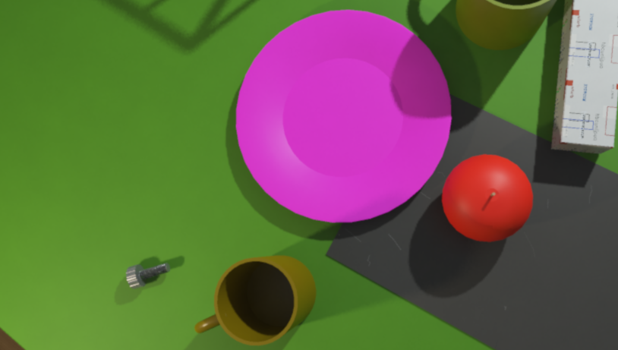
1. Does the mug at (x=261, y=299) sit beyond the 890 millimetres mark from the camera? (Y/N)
N
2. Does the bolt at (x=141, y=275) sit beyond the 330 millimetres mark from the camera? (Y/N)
Y
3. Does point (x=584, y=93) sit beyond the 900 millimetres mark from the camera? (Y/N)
N
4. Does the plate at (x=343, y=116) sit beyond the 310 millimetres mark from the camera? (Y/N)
Y
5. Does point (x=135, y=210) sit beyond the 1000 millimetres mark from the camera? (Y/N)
N
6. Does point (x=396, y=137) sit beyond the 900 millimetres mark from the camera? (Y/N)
N
